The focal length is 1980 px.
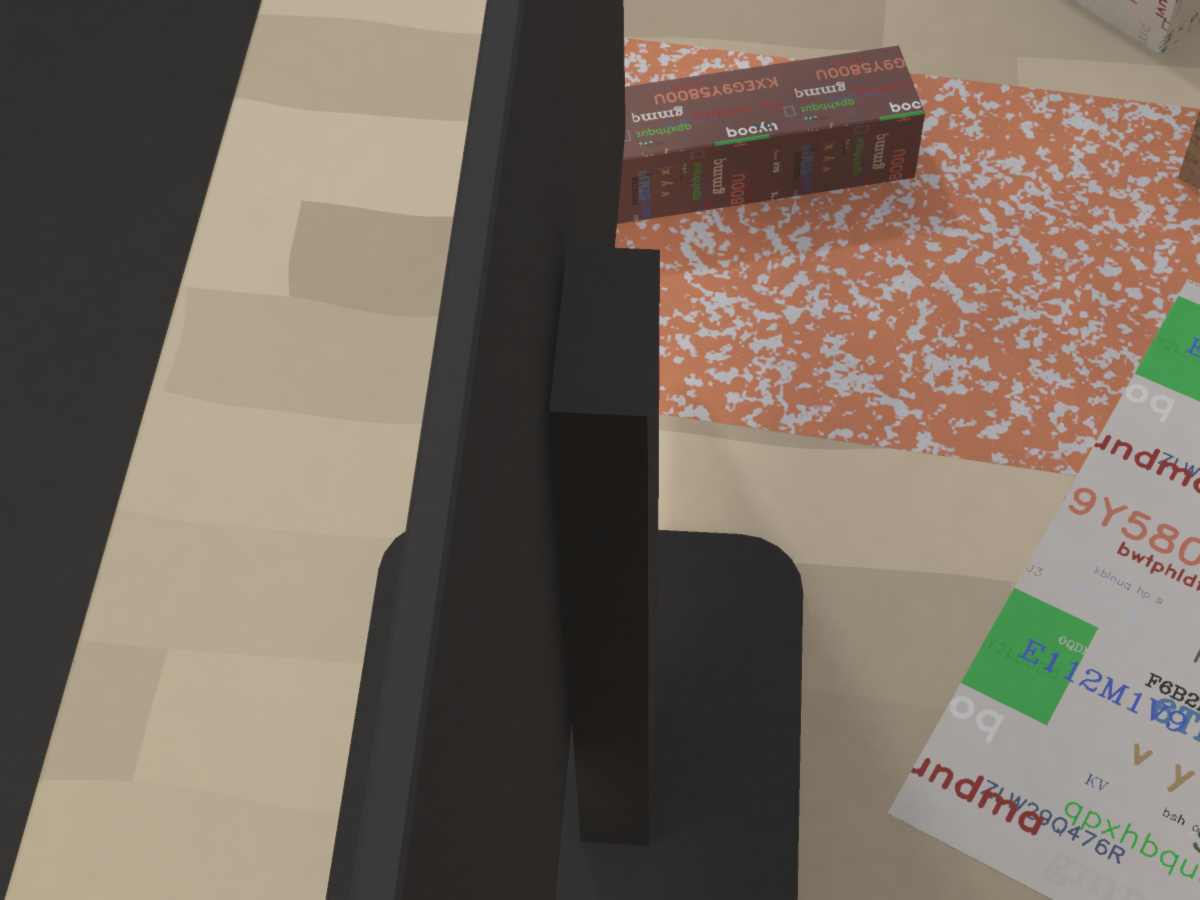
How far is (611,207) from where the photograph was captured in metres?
0.748

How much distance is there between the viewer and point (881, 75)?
894 mm

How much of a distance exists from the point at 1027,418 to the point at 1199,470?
0.240 ft

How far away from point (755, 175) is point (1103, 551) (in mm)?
232

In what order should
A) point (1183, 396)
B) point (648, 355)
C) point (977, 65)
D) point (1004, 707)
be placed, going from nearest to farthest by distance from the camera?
point (648, 355), point (1004, 707), point (1183, 396), point (977, 65)

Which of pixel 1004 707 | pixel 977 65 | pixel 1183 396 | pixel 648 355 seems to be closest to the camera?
pixel 648 355

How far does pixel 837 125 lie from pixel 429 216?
0.190 m

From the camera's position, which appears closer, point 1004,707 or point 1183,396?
point 1004,707

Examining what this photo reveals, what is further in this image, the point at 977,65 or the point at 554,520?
the point at 977,65

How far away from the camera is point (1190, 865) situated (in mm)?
724

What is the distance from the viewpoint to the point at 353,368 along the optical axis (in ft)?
2.826

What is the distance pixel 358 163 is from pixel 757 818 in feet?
1.241

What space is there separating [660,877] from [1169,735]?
20.4 centimetres

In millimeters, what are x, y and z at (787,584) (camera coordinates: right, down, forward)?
(74, 53, 783)

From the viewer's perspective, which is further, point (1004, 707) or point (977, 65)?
point (977, 65)

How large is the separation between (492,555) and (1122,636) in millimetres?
442

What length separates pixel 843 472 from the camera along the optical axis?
2.707ft

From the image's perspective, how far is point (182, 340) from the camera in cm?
87.2

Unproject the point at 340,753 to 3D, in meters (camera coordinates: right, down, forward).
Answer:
(-0.099, 0.116, 0.757)

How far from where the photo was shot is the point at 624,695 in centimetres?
62.6

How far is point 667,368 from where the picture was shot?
857mm

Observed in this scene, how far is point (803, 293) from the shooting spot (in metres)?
0.879

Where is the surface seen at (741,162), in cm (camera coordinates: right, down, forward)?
(6.3, -12.9, 88.5)
